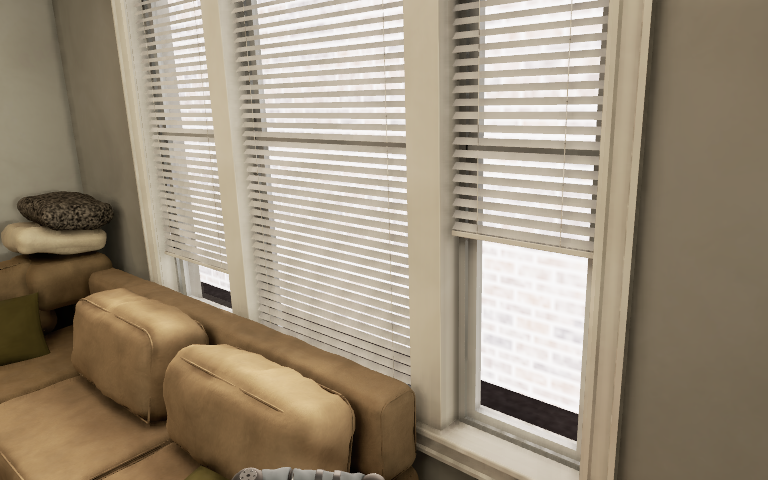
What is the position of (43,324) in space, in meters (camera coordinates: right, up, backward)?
(-1.672, -0.415, -2.797)

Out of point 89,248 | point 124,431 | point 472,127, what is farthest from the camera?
point 89,248

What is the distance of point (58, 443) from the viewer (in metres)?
1.934

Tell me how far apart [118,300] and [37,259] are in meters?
0.907

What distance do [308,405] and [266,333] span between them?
1.991 feet

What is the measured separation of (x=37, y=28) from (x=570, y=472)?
3.259 meters

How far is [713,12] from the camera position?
3.538 feet

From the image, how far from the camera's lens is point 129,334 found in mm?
2035

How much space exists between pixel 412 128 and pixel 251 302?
45.14 inches

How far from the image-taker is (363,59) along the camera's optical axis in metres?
1.713

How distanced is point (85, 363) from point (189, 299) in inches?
18.15

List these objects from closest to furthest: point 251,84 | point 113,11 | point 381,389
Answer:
1. point 381,389
2. point 251,84
3. point 113,11

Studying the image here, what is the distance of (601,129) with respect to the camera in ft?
4.104

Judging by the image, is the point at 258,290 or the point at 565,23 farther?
the point at 258,290

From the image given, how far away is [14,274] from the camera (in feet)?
8.952

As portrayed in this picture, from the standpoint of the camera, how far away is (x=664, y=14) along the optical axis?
1.133 metres

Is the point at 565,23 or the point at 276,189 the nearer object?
the point at 565,23

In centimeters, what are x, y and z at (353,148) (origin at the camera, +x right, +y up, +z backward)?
(-9.8, 29.3, -182.3)

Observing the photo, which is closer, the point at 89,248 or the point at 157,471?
the point at 157,471

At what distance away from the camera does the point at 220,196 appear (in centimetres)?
231.3

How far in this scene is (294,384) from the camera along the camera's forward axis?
164.3 cm

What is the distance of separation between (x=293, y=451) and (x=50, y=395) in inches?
52.95

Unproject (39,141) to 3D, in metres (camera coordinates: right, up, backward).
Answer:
(-1.867, 0.534, -3.087)
